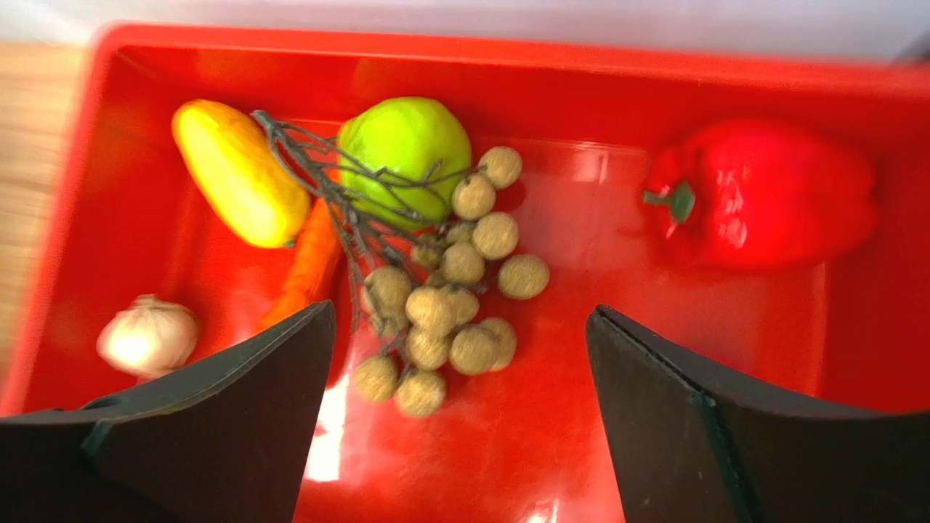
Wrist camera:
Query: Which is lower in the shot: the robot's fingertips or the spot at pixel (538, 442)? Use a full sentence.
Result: The spot at pixel (538, 442) is lower in the shot.
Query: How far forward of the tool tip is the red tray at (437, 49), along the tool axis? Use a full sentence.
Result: The approach-axis offset between the TCP and the red tray at (437, 49) is 140 mm.
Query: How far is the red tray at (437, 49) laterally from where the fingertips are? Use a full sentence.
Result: The sideways correction needed to align the end effector with the red tray at (437, 49) is 10 mm to the left.
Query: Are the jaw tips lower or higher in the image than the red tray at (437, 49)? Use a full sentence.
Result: In the image, the jaw tips appear lower than the red tray at (437, 49).
